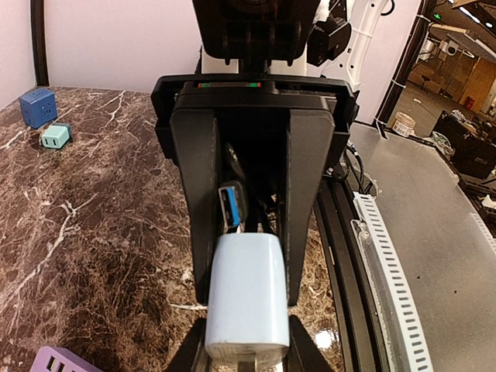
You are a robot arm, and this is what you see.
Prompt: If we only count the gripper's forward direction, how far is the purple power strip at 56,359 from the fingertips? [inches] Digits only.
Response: 0.4

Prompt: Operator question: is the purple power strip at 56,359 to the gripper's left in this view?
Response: yes

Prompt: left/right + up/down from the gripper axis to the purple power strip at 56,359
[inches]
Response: 5.8 left; 3.6 down

